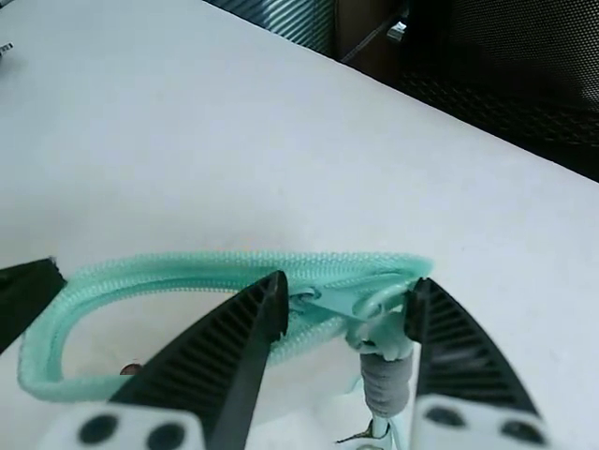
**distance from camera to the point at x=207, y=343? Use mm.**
Somewhere near 102 mm.

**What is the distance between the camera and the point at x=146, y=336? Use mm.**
The point at x=146, y=336 sits about 306 mm away.

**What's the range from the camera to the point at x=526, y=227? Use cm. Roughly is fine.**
I'd say 37 cm.

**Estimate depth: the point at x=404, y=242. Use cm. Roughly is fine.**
35 cm from the camera.

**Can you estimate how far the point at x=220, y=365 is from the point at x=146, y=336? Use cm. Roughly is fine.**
Just about 24 cm.

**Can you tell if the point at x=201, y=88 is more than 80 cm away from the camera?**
no

